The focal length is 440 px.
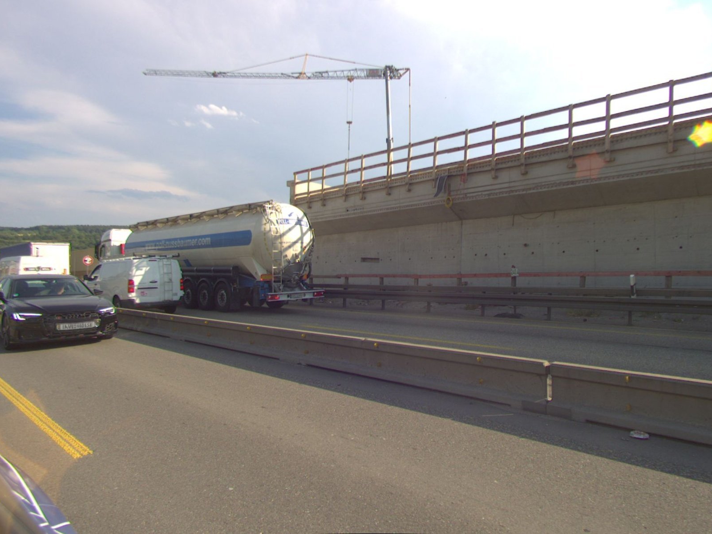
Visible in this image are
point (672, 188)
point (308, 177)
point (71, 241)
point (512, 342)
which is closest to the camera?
point (512, 342)

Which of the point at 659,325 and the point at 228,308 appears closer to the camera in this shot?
the point at 659,325

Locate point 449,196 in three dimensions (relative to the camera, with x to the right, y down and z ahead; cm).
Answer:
(367, -271, 1725)

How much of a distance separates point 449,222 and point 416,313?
5132mm

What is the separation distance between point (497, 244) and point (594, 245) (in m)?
3.52

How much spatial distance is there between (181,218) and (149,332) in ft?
29.3

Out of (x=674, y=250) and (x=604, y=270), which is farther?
(x=604, y=270)

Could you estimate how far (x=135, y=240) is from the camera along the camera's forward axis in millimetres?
21693

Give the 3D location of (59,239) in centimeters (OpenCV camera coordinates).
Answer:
(-2352, -213, 3645)

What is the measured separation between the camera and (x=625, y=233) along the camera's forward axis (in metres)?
13.9

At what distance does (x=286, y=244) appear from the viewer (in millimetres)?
14326

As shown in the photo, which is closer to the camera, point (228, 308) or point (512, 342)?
point (512, 342)

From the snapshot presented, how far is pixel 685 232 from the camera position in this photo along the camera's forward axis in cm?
1281

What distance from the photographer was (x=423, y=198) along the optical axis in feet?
59.5

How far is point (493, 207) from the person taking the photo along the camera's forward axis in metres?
16.5

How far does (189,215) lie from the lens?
1797 cm

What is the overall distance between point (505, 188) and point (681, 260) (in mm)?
5798

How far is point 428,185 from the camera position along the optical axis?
17989 mm

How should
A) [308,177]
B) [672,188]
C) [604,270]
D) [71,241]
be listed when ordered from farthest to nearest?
1. [71,241]
2. [308,177]
3. [604,270]
4. [672,188]

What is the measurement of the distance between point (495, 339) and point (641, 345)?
258 centimetres

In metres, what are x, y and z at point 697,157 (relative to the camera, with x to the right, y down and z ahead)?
(9.38, -2.92, 11.74)

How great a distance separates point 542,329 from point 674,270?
599 centimetres

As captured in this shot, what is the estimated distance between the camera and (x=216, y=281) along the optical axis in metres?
16.7
